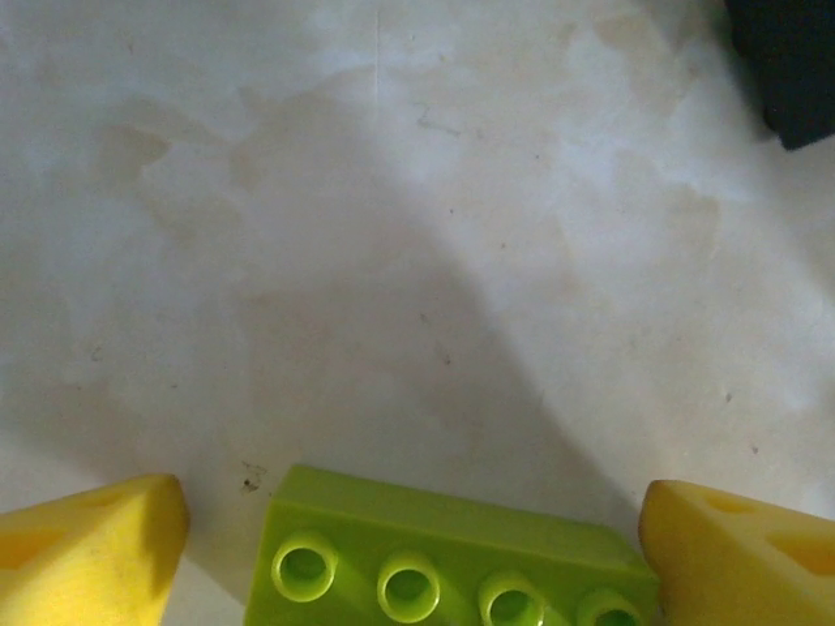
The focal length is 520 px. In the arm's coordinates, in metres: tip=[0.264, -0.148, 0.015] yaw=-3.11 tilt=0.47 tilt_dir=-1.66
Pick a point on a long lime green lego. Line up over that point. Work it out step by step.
Long lime green lego: at (358, 551)
Spot straight below the gripper: (413, 504)
Offset right in the picture ≈ -0.009 m
Offset up in the picture ≈ -0.002 m
Picture right, in the arm's axes = (cos(yaw), sin(yaw)) = (cos(-3.11), sin(-3.11)) = (-1.000, -0.032)
Picture up, in the arm's axes = (-sin(yaw), cos(yaw)) = (0.032, -1.000)
Move = offset right · picture right + offset up · picture up = -0.009 · (-1.000, -0.032) + (-0.002) · (0.032, -1.000) = (0.009, 0.002) m
Target = tip + move = (0.264, -0.148) + (0.009, 0.002) = (0.273, -0.146) m
Length of the move = √(0.009² + 0.002²) = 0.009 m
Lined up before moving (within 0.02 m)? 0.009 < 0.02, so yes
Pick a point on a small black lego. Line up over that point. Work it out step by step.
Small black lego: at (784, 38)
Spot straight below the gripper: (413, 504)
Offset right in the picture ≈ 0.062 m
Offset up in the picture ≈ 0.081 m
Picture right, in the arm's axes = (cos(yaw), sin(yaw)) = (cos(-3.11), sin(-3.11)) = (-1.000, -0.032)
Picture up, in the arm's axes = (-sin(yaw), cos(yaw)) = (0.032, -1.000)
Move = offset right · picture right + offset up · picture up = 0.062 · (-1.000, -0.032) + 0.081 · (0.032, -1.000) = (-0.059, -0.083) m
Target = tip + move = (0.264, -0.148) + (-0.059, -0.083) = (0.205, -0.231) m
Length of the move = √((-0.059)² + (-0.083)²) = 0.102 m
Lined up before moving (within 0.02 m)? 0.102 ≥ 0.02, so no
